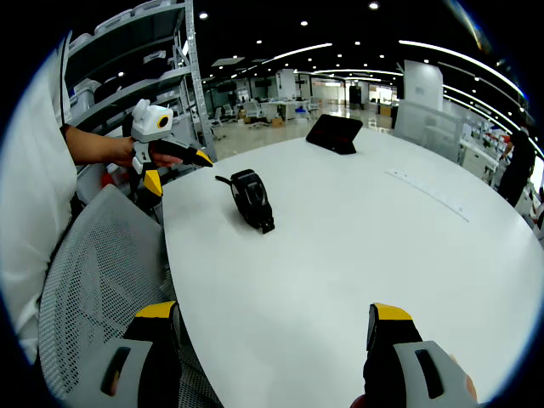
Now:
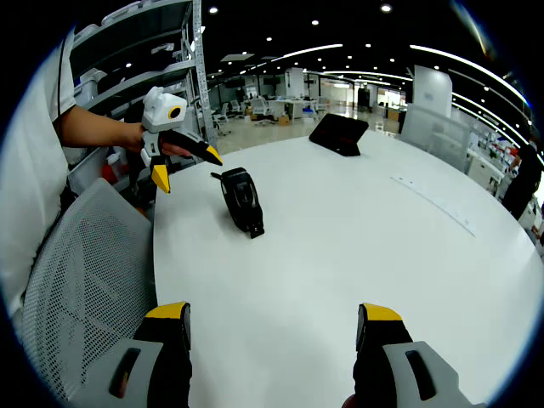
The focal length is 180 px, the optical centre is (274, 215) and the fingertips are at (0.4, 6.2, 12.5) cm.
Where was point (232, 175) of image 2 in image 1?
[242, 176]
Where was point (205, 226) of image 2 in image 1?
[216, 225]
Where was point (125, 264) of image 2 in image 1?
[138, 267]
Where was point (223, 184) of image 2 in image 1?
[233, 186]
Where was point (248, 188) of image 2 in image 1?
[258, 187]
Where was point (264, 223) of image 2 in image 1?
[274, 219]
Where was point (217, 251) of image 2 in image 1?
[228, 248]
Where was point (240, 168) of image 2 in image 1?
[249, 170]
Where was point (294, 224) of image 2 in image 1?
[301, 220]
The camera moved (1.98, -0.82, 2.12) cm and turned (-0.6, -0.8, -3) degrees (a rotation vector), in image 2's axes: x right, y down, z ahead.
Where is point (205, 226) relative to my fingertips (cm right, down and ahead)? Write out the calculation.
Same point in image 1: (216, 225)
Lens distortion: too large to triangulate
Estimated depth ≈ 30.3 cm
Right of the camera ≈ -12.3 cm
Down from the camera ≈ 2.0 cm
Offset = (right, down, depth) - fingertips = (-12.3, 2.0, 30.3) - (0.4, 6.2, 12.5) = (-12.7, -4.2, 17.8) cm
If I closed now, would that point be between the fingertips? no
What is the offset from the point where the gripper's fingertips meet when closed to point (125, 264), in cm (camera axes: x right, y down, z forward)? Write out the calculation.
Same point in image 1: (138, 267)
Lens distortion: too large to triangulate
Estimated depth ≈ 20.7 cm
Right of the camera ≈ -23.9 cm
Down from the camera ≈ 7.9 cm
Offset = (right, down, depth) - fingertips = (-23.9, 7.9, 20.7) - (0.4, 6.2, 12.5) = (-24.3, 1.7, 8.2) cm
If I closed now, would that point be between the fingertips? no
